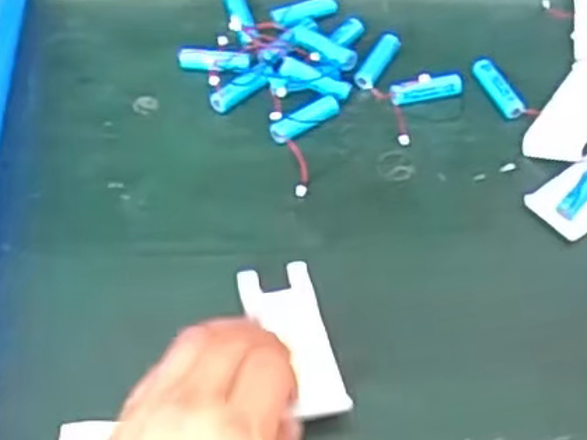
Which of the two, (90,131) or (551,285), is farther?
(90,131)

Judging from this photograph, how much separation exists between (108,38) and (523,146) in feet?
0.998

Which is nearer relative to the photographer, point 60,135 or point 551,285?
point 551,285

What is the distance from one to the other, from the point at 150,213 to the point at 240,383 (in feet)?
0.608

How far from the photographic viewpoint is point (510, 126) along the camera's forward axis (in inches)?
22.61

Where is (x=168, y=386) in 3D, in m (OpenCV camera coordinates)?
(-0.055, 0.073, 0.378)

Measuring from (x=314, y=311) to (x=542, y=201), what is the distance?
0.168m

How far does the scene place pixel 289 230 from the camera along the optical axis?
521 millimetres

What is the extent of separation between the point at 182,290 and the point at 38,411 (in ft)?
0.348

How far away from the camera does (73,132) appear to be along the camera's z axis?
57.0cm

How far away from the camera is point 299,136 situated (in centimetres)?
56.4

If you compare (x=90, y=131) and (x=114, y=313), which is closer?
(x=114, y=313)

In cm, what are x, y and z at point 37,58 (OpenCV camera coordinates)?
(-18.2, -11.5, 60.8)

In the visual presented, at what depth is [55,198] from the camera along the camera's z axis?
0.533 metres

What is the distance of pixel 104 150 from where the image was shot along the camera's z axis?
56.2 centimetres

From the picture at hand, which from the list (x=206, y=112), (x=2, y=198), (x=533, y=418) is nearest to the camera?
(x=533, y=418)

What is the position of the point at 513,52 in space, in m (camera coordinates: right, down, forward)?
(0.159, -0.121, 0.611)

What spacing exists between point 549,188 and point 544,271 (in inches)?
2.21

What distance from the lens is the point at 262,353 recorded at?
399 mm

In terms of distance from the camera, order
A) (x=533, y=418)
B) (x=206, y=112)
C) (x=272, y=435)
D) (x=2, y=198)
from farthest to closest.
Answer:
1. (x=206, y=112)
2. (x=2, y=198)
3. (x=533, y=418)
4. (x=272, y=435)

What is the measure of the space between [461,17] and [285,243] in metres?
0.244

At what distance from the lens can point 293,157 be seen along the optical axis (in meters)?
0.553

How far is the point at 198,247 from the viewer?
0.526m
